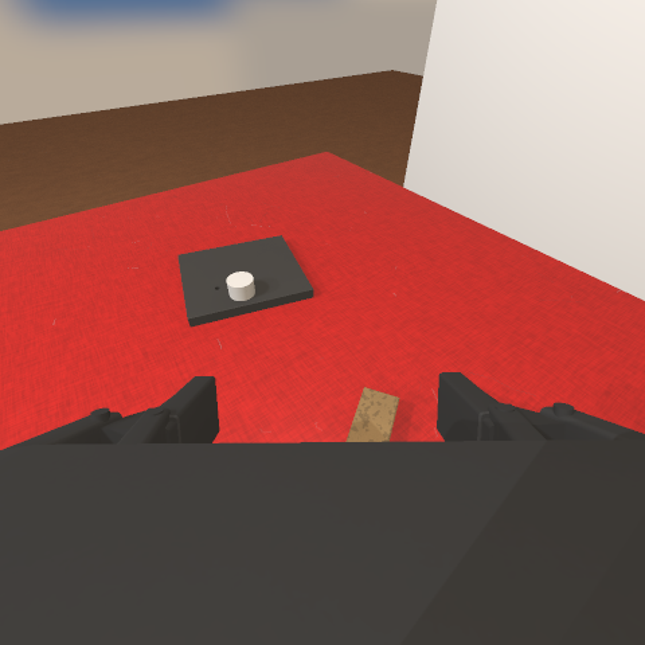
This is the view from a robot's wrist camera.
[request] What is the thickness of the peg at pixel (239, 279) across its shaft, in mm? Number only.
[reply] 22
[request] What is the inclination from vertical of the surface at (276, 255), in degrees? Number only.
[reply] 90
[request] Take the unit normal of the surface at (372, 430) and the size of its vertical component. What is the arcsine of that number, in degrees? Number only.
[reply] 90
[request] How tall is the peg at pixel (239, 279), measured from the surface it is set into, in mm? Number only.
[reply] 14
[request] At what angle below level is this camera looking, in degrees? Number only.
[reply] 44
